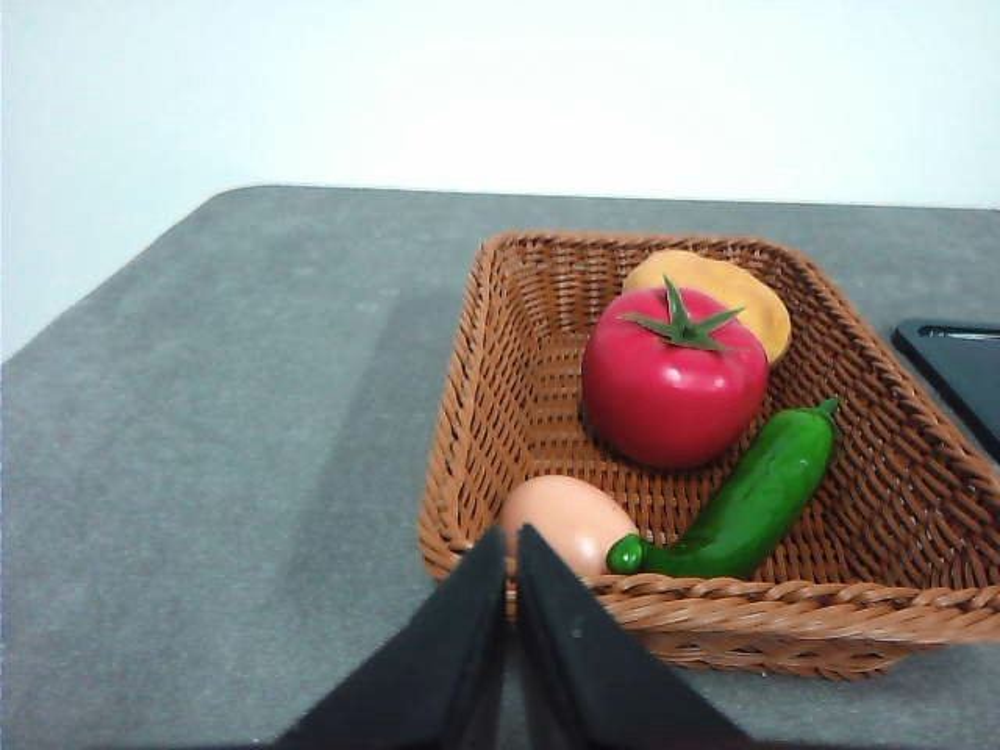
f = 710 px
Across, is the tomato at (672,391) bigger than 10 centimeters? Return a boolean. false
